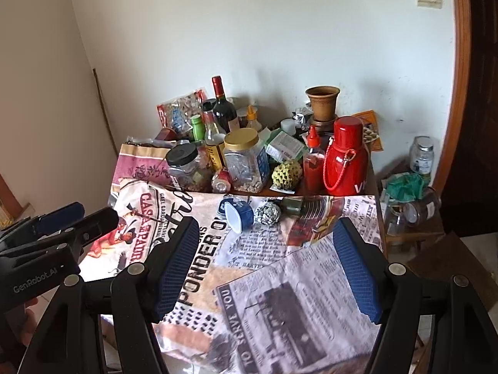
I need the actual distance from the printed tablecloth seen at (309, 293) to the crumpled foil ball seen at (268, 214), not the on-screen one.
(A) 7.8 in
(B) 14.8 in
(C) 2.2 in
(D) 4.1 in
A
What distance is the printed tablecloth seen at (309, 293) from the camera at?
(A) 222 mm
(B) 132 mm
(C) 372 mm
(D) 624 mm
C
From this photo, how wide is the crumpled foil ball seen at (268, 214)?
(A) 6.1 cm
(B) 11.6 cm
A
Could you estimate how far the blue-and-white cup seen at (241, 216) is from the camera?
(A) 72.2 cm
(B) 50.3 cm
B
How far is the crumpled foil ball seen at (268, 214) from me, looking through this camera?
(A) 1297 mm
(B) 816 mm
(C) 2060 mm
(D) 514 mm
D
